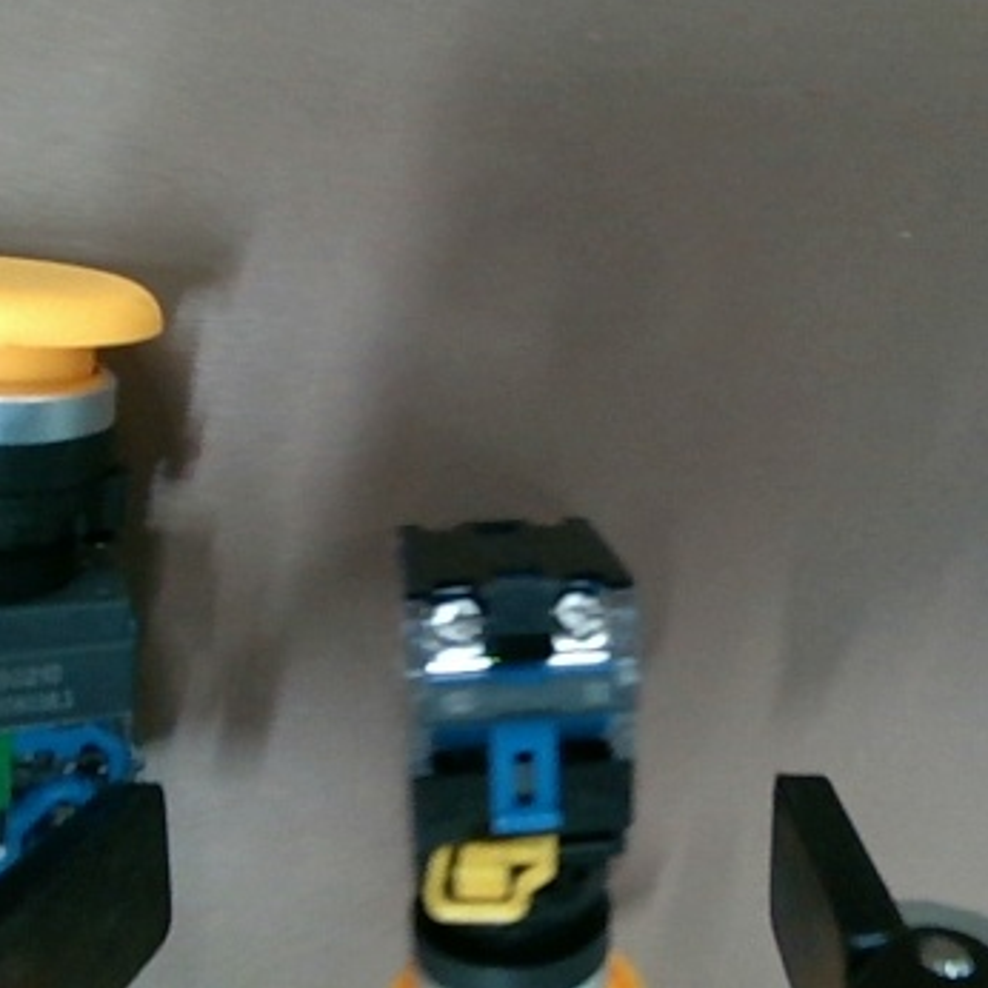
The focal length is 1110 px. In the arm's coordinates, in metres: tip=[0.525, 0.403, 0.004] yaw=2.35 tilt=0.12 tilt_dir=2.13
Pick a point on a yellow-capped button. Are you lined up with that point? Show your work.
Yellow-capped button: at (518, 823)
Where the gripper would land: (476, 803)
Error right in the image ≈ 0.003 m
Error up in the image ≈ 0.012 m
Image right, in the arm's axes = (cos(yaw), sin(yaw)) = (cos(2.35), sin(2.35)) = (-0.703, 0.711)
Image up, in the arm's axes = (-sin(yaw), cos(yaw)) = (-0.711, -0.703)
Move = error right × image right + error up × image up = 0.003 × (-0.703, 0.711) + 0.012 × (-0.711, -0.703) = (-0.011, -0.006) m
Target = tip + move = (0.525, 0.403) + (-0.011, -0.006) = (0.514, 0.397) m
Length of the move = √((-0.011)² + (-0.006)²) = 0.013 m
Lined up (within 0.02 m)? 0.013 < 0.02, so yes
